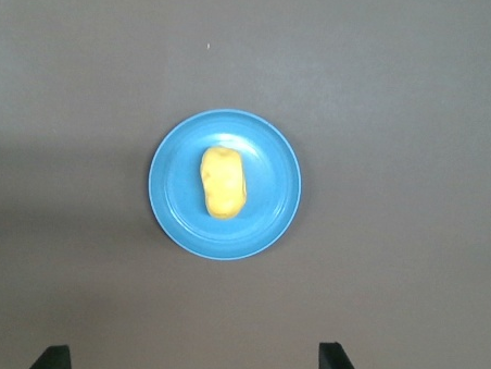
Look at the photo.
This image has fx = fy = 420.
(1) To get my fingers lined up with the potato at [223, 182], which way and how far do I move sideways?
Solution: right: 15 millimeters
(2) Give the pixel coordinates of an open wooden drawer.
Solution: There isn't an open wooden drawer in this view.
